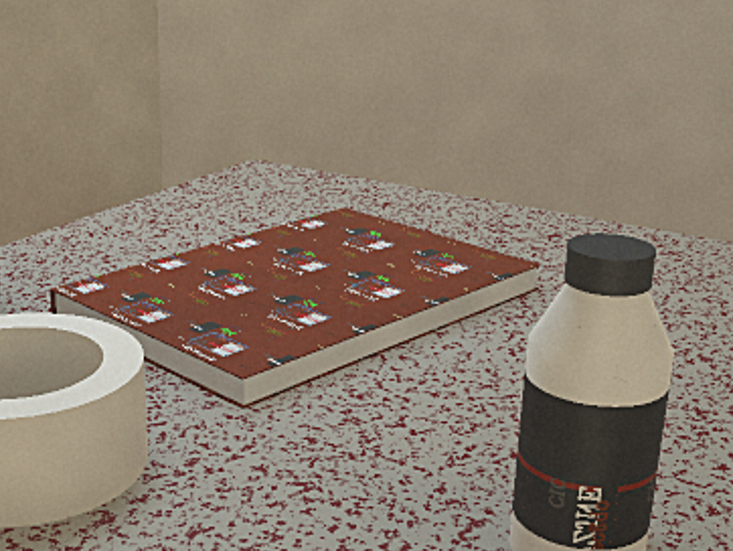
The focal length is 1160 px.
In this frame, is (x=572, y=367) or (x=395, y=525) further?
(x=395, y=525)

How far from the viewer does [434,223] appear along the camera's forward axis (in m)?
0.849

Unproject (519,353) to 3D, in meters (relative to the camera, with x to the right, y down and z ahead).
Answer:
(0.082, 0.042, 0.631)

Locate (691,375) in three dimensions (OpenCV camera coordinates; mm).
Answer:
(167, 52, 611)

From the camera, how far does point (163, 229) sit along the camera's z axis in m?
0.817

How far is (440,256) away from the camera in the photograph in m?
0.728

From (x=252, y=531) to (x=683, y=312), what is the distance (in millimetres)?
343

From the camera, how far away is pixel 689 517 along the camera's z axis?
479mm

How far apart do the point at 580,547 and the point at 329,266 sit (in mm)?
314

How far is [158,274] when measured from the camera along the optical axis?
68.1 cm

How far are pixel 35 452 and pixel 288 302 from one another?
227 mm

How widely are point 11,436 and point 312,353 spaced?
187 millimetres

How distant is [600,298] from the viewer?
406 mm

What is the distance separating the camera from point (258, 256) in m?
0.718

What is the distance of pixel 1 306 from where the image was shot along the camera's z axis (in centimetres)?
66.9

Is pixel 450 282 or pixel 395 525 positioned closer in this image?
pixel 395 525
